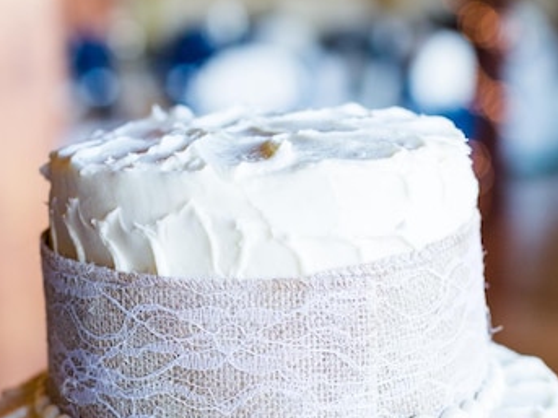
Looking through the camera, the ribbon band around cake located at (267, 345) is about 28.7 inches away.
Along the camera's viewing axis, the top cake tier located at (264, 275) is 28.6 inches out.
